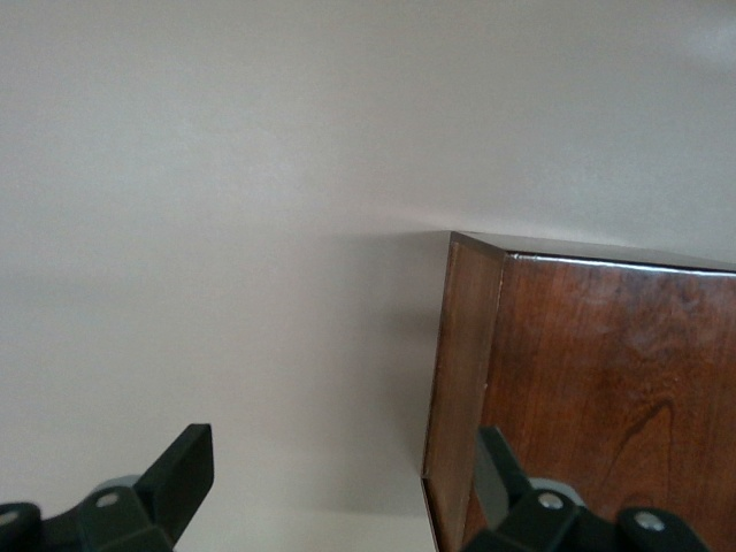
How far do I need to slide sideways to line up with the wooden box @ (593, 351)? Roughly is fine. Tell me briefly.
Answer: Close to 20 cm to the right.
Quick check: fingertips to the wooden box @ (593, 351), along the approach axis, how far? Roughly is fine. Tell me briefly.
Answer: Still 20 cm.
